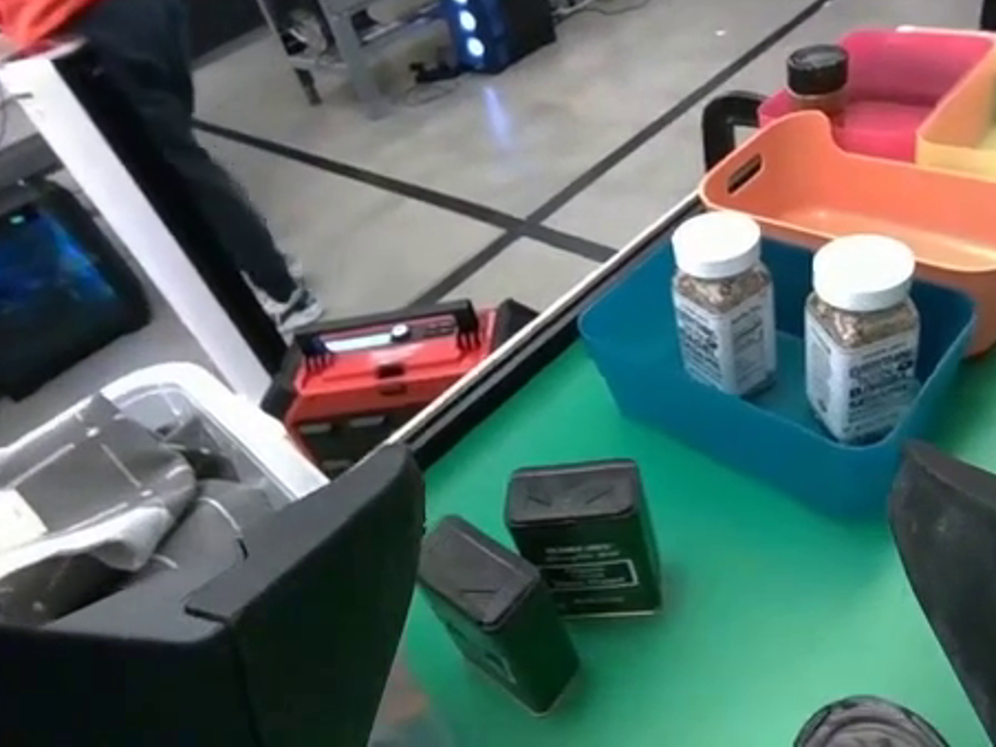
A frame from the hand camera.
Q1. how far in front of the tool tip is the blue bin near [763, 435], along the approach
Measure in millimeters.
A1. 220 mm

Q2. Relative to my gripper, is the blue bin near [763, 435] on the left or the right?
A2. Right

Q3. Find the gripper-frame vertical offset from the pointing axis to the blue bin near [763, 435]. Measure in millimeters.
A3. 101 mm down

